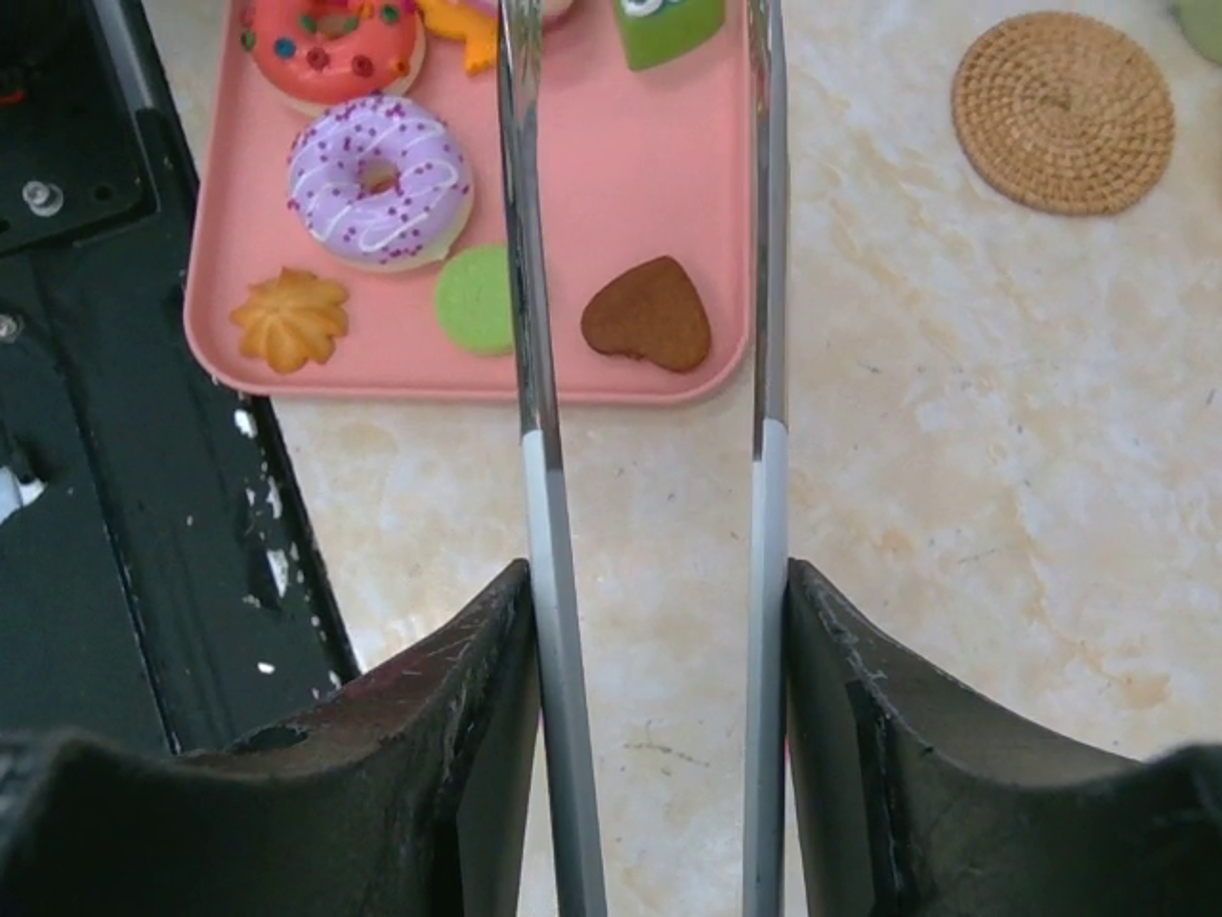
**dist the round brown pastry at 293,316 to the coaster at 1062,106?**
About 33.7 centimetres apart.

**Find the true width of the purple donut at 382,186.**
Approximately 6.7 centimetres.

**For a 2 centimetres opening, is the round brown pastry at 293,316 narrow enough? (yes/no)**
no

